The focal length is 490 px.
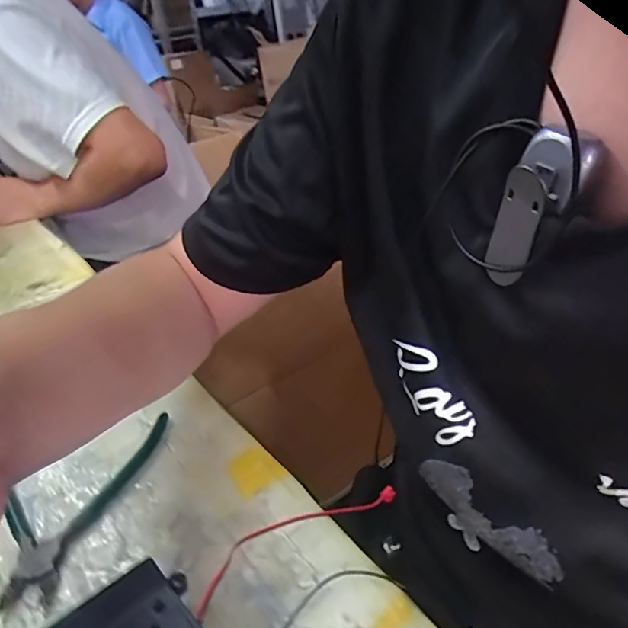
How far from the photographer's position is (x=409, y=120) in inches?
8.74

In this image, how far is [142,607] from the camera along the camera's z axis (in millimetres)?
184

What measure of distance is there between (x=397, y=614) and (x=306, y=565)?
2.16 inches

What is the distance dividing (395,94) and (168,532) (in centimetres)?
28.2

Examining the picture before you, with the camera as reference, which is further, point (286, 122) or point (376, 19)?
point (286, 122)

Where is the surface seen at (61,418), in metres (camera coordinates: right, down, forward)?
(-0.102, 0.042, 0.199)

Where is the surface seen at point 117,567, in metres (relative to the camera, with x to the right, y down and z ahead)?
(-0.115, 0.148, 0.289)

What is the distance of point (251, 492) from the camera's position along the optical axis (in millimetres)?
322

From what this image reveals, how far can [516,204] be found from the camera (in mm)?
172

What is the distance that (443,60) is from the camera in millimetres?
211

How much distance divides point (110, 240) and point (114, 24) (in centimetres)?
87.2

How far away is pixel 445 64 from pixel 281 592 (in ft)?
0.89

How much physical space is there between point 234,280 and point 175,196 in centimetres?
64.7

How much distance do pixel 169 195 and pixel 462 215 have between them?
0.79 m

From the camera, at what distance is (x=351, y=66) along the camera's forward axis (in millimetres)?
242

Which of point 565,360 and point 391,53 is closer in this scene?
point 565,360

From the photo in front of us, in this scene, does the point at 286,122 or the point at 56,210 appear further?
the point at 56,210

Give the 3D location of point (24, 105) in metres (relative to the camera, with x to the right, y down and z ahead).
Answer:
(-0.414, -0.298, 0.706)

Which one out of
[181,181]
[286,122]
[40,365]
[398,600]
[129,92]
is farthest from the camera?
[181,181]

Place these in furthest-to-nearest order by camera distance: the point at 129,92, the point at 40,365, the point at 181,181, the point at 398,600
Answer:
1. the point at 181,181
2. the point at 129,92
3. the point at 398,600
4. the point at 40,365

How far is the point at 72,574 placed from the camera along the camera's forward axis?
0.943 feet

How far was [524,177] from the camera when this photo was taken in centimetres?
16.6

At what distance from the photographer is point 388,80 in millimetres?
230
